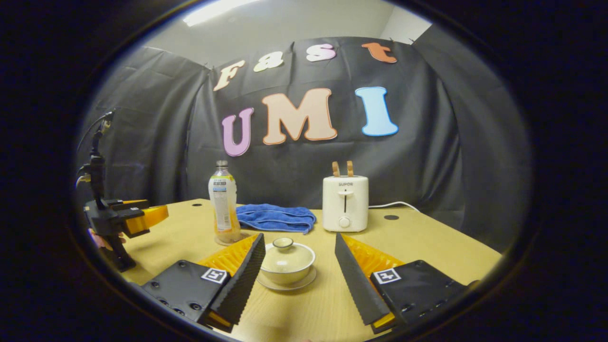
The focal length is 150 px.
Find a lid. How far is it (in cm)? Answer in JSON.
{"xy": [290, 257], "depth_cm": 18.5}
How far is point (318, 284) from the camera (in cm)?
18.8
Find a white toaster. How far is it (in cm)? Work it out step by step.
Location: (345, 189)
Endpoints: (322, 203), (368, 203)
Span in the image = 368 - 322 = 46 px
Physical span ≈ 13.7 cm
Distance = focal length * physical span / span in the image = 150 * 13.7 / 46 = 44.7 cm
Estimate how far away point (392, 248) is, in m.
0.284
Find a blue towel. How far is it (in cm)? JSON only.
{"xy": [262, 216], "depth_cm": 48.7}
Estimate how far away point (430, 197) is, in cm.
55.9
